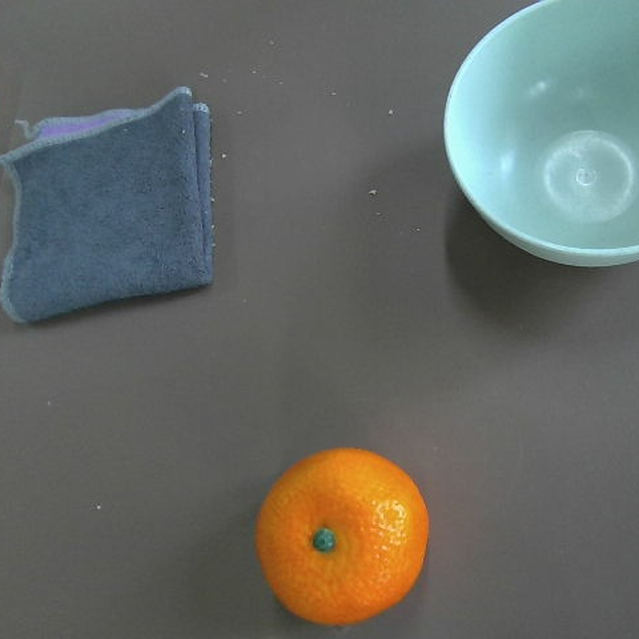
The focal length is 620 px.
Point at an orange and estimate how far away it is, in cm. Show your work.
Pixel: (341, 537)
Edge pixels: (263, 575), (422, 496)
Apparent span = √((422 - 263)² + (575 - 496)²) = 178 px
Physical span ≈ 7.1 cm
Distance = focal length · physical span / apparent span = 620 · 7.1 / 178 = 24.7 cm
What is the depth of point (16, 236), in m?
0.368
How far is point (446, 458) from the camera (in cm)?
29.4
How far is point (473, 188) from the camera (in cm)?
28.0
